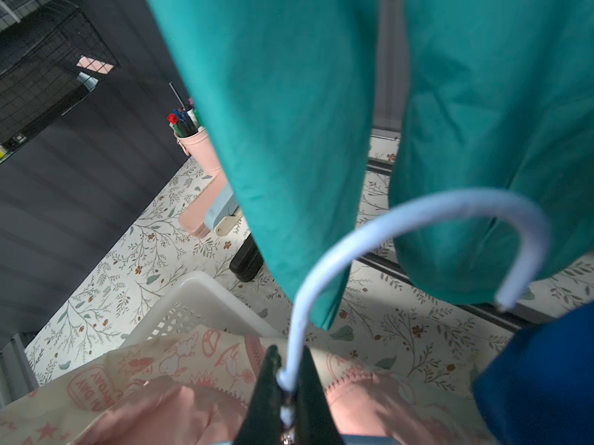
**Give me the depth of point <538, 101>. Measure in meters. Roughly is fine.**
About 0.09 meters

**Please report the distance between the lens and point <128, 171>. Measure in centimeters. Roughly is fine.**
About 60 centimeters

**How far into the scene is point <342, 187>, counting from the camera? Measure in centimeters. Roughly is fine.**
About 10 centimeters

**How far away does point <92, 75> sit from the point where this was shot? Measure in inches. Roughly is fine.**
About 16 inches

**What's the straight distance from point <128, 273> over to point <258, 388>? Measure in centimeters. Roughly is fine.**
About 57 centimeters

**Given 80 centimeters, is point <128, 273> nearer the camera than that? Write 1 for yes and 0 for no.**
1

